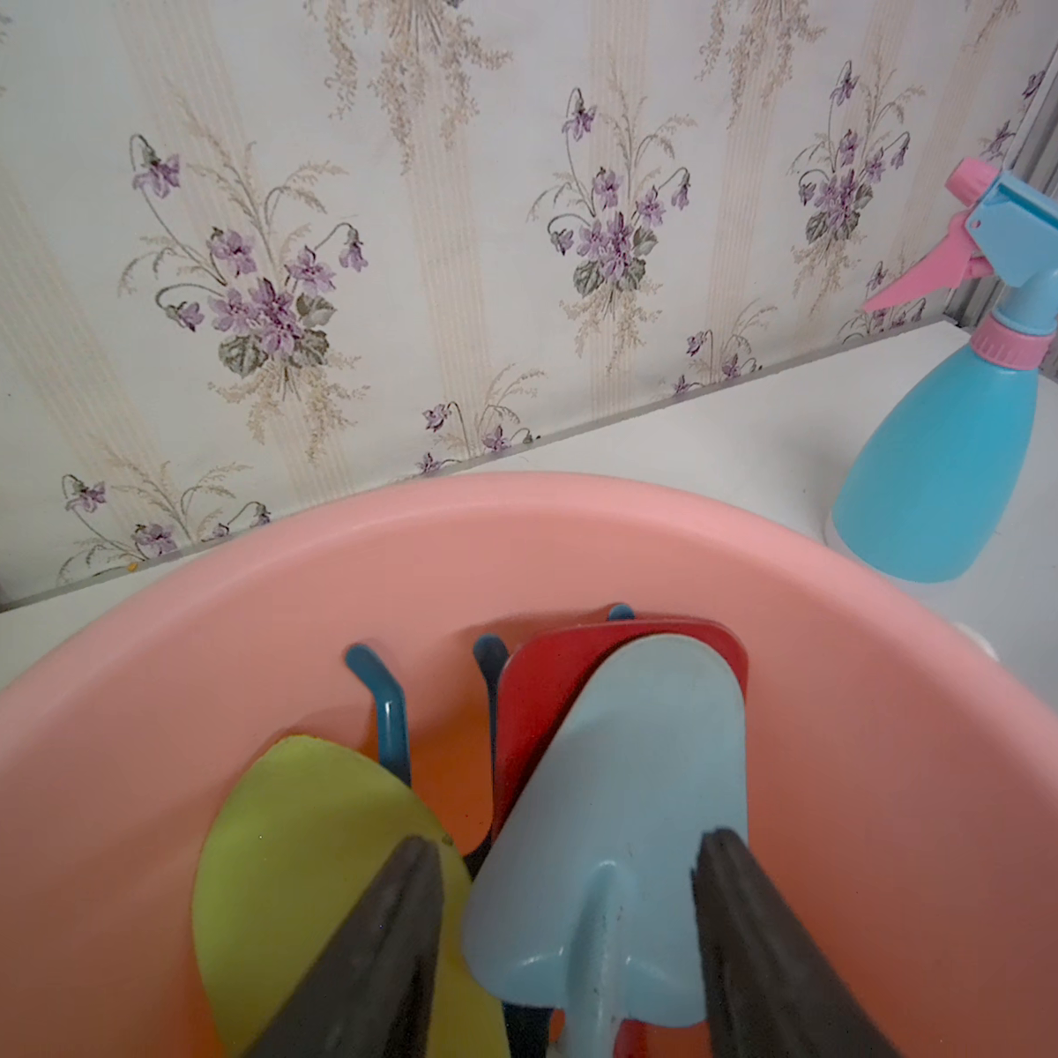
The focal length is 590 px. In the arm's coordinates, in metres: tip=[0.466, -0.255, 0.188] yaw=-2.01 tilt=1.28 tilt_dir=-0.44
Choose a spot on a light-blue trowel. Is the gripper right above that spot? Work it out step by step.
Light-blue trowel: at (579, 912)
Where the gripper would land: (567, 959)
Gap right in the image ≈ 0.003 m
Gap up in the image ≈ 0.007 m
Image right, in the arm's axes = (cos(yaw), sin(yaw)) = (cos(-2.01), sin(-2.01)) = (-0.425, -0.905)
Image up, in the arm's axes = (-sin(yaw), cos(yaw)) = (0.905, -0.425)
Move = gap right · image right + gap up · image up = 0.003 · (-0.425, -0.905) + 0.007 · (0.905, -0.425) = (0.005, -0.006) m
Target = tip + move = (0.466, -0.255) + (0.005, -0.006) = (0.471, -0.261) m
Distance to move = √(0.005² + (-0.006)²) = 0.008 m
Lined up (within 0.02 m)? 0.008 < 0.02, so yes
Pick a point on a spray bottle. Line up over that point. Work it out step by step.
Spray bottle: at (932, 479)
Where the gripper would land: (567, 959)
Gap right in the image ≈ 0.192 m
Gap up in the image ≈ 0.206 m
Image right, in the arm's axes = (cos(yaw), sin(yaw)) = (cos(-2.01), sin(-2.01)) = (-0.425, -0.905)
Image up, in the arm's axes = (-sin(yaw), cos(yaw)) = (0.905, -0.425)
Move = gap right · image right + gap up · image up = 0.192 · (-0.425, -0.905) + 0.206 · (0.905, -0.425) = (0.105, -0.261) m
Target = tip + move = (0.466, -0.255) + (0.105, -0.261) = (0.571, -0.516) m
Distance to move = √(0.105² + (-0.261)²) = 0.281 m
Lined up before the move (within 0.02 m)? 0.281 ≥ 0.02, so no
